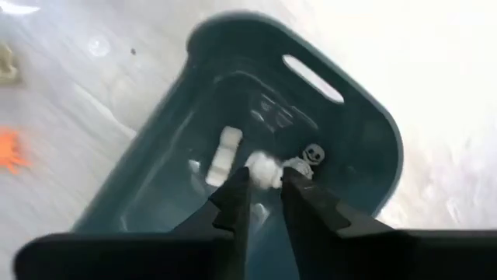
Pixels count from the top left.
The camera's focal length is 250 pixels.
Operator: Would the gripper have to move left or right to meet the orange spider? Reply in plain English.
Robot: The lateral correction needed for the orange spider is to the left.
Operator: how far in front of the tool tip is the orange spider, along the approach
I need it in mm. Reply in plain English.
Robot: In the gripper's forward direction, the gap from the tips to the orange spider measures 36 mm.
